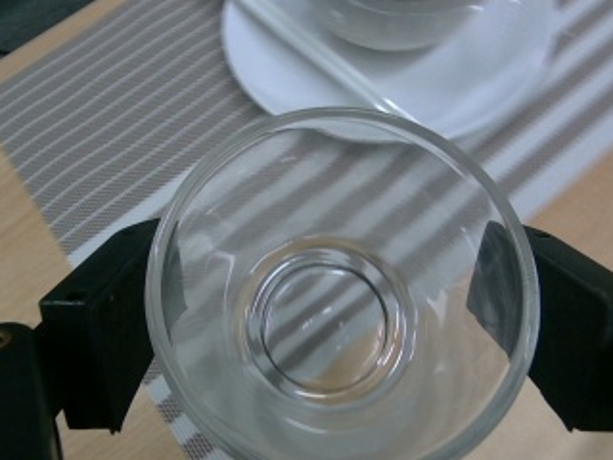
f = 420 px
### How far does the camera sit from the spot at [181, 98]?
10.6 in

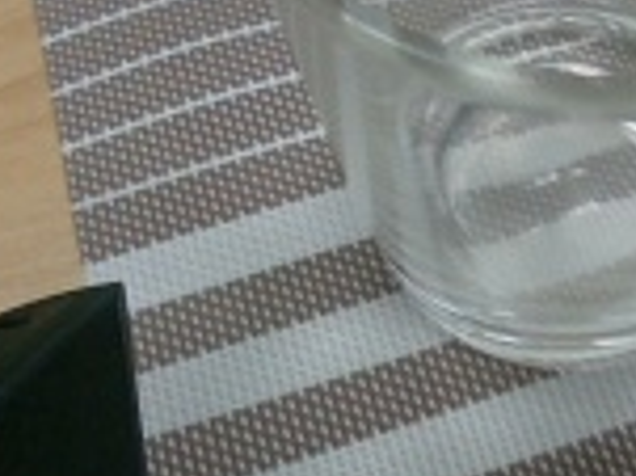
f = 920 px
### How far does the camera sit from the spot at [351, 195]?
6.6 in

